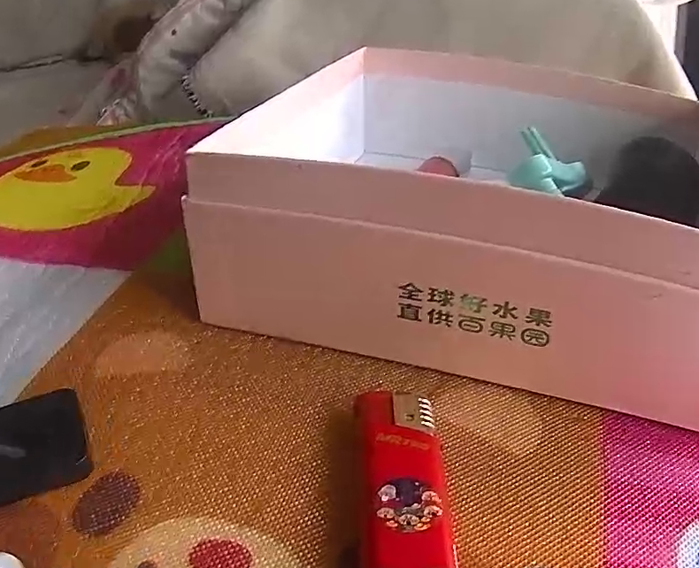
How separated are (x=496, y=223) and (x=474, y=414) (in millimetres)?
61

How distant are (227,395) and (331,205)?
0.070 meters

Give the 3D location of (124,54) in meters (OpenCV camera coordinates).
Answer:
(-0.342, -0.377, 0.963)

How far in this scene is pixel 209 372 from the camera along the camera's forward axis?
8.78 inches

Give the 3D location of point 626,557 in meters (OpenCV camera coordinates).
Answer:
(0.077, 0.070, 0.156)

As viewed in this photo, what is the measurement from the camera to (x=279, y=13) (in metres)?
0.449

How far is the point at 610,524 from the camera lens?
6.57 inches

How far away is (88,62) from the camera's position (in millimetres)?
1058

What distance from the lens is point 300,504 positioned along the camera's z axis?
0.567 ft

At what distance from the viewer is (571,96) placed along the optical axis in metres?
0.346

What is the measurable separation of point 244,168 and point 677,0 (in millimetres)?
555

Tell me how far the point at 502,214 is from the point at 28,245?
0.244 meters

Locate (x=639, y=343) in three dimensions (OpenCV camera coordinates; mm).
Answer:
(90, 15, 191)

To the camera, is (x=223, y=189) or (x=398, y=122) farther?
(x=398, y=122)

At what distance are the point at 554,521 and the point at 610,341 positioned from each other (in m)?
0.060

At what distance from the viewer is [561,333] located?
0.199 meters

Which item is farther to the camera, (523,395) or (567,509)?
(523,395)

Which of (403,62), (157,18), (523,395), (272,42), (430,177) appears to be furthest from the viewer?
(157,18)

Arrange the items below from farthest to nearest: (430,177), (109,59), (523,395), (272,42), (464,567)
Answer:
(109,59) → (272,42) → (523,395) → (430,177) → (464,567)

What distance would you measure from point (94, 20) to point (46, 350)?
112.4 cm

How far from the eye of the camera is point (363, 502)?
0.162 m

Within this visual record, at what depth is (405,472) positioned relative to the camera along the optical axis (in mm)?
168

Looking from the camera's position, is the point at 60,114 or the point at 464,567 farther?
the point at 60,114
